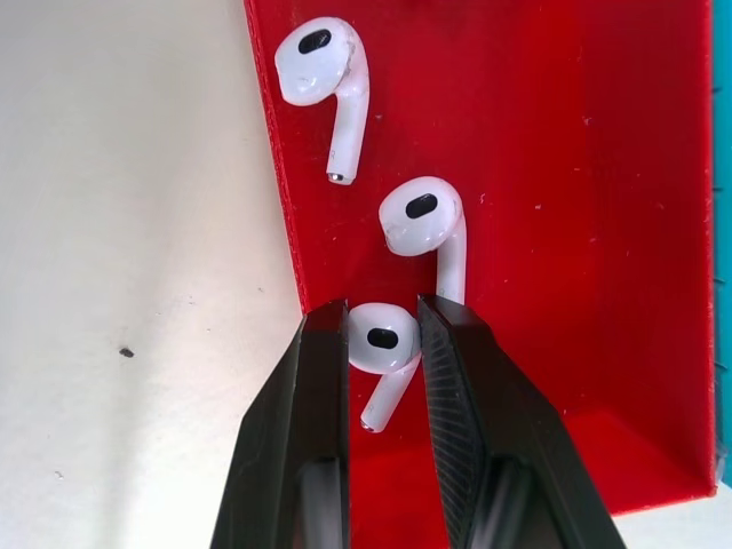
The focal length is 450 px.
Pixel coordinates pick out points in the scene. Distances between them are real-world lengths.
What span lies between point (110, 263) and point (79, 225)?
12 millimetres

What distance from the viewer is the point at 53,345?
119 millimetres

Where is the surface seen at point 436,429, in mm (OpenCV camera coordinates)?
(14, 28, 81)

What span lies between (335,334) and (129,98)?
0.265 ft

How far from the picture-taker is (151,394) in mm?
124

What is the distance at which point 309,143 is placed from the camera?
0.348 feet

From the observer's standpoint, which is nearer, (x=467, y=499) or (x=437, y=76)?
(x=467, y=499)

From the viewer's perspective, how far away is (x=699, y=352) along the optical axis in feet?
0.305

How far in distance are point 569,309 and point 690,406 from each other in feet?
0.111

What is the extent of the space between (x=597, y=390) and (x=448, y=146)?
0.078 meters

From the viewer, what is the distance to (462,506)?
0.219ft

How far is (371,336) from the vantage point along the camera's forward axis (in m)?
0.096

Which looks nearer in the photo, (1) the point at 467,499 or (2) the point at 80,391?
(1) the point at 467,499

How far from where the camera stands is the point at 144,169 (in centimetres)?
11.2

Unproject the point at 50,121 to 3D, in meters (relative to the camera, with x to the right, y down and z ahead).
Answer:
(-0.075, -0.037, 0.108)

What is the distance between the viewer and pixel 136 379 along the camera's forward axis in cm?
12.3

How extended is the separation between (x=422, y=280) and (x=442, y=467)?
4.8 cm

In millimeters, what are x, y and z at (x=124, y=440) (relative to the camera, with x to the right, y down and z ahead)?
(-67, 48, 126)

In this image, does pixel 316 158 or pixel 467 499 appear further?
pixel 316 158

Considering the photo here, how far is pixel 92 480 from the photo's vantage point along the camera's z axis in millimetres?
127

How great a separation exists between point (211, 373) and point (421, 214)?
0.241 ft
